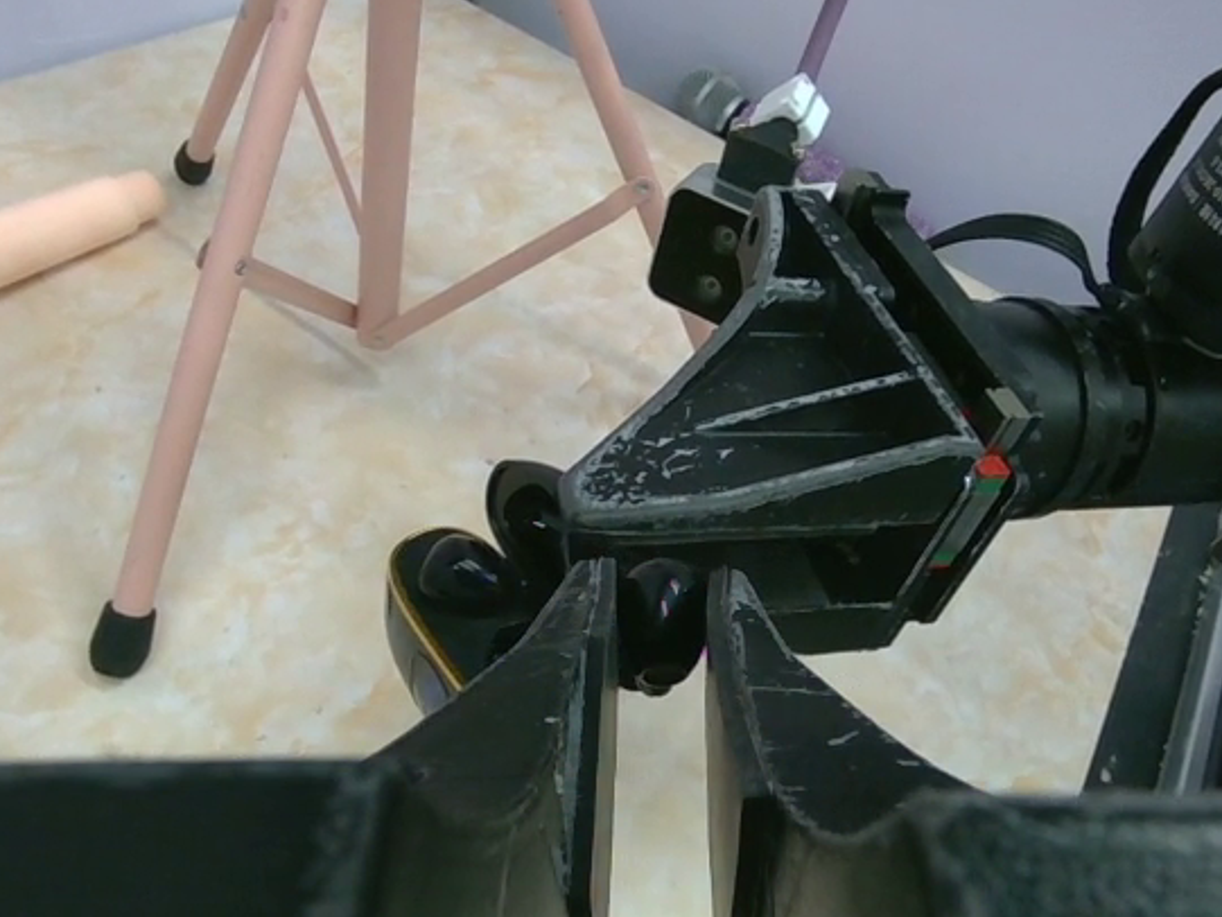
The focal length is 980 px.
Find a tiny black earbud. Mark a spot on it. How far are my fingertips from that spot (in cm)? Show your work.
Where the fingertips would meet: at (657, 597), depth ≈ 14.9 cm
Tiny black earbud: at (470, 581), depth ≈ 18.4 cm
Forward = object depth - fingertip depth = 18.4 - 14.9 = 3.5 cm
Right of the fingertips ≈ -3.5 cm
Down from the fingertips ≈ 0.2 cm
Distance = √(forward² + right² + down²) = √(3.5² + (-3.5)² + 0.2²) = 5.0 cm
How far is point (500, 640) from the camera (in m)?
0.180
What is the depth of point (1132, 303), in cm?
25.1
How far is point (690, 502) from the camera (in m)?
0.181
